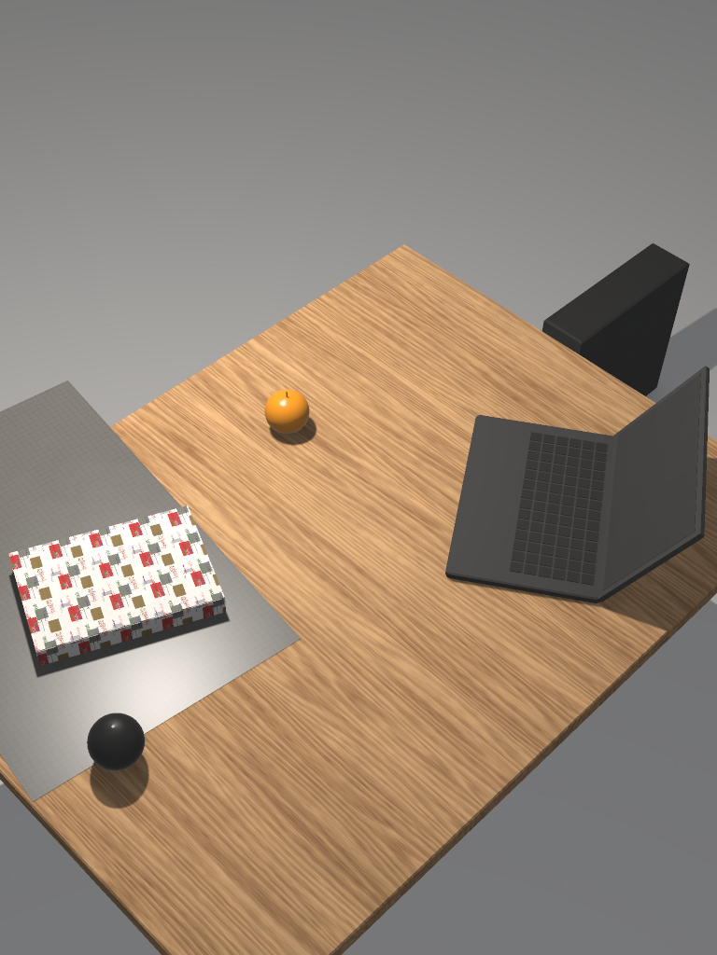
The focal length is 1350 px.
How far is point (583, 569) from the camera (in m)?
1.801
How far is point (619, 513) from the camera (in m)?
1.838
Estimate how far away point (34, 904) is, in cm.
239.5
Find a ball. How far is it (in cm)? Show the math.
Location: (116, 741)
Opposite edges: (95, 762), (136, 721)
Apparent size = √((136 - 95)² + (762 - 721)²) = 58 px
Actual size ≈ 6.5 cm
Distance from the camera = focal length × actual size / apparent size = 1350 × 6.5 / 58 = 151.3 cm
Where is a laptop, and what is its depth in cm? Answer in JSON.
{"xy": [583, 500], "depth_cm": 188.4}
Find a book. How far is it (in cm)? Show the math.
Location: (116, 584)
Opposite edges: (24, 609), (208, 558)
Apparent size = √((208 - 24)² + (609 - 558)²) = 191 px
Actual size ≈ 24.1 cm
Distance from the camera = focal length × actual size / apparent size = 1350 × 24.1 / 191 = 170.3 cm
